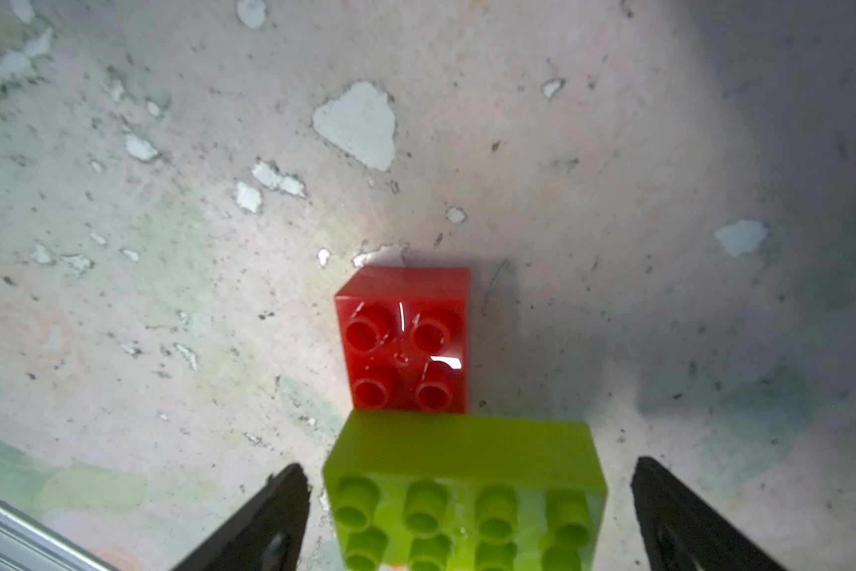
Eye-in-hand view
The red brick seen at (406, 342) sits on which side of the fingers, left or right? Left
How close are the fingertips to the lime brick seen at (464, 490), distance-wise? ~18 mm
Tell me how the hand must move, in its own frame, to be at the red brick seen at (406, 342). Left 14 mm; up 38 mm; forward 6 mm
